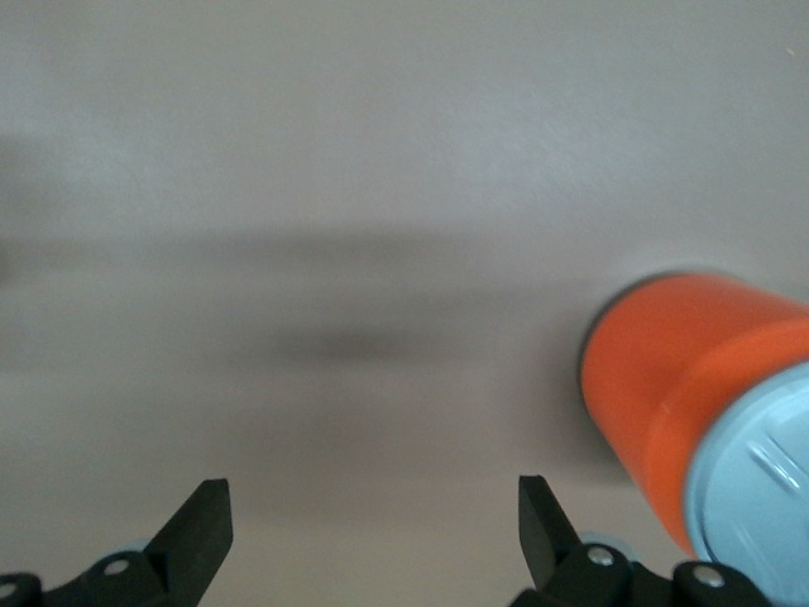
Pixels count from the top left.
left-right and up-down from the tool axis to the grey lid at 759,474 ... Right by 200mm, down by 42mm
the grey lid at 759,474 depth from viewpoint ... 260mm
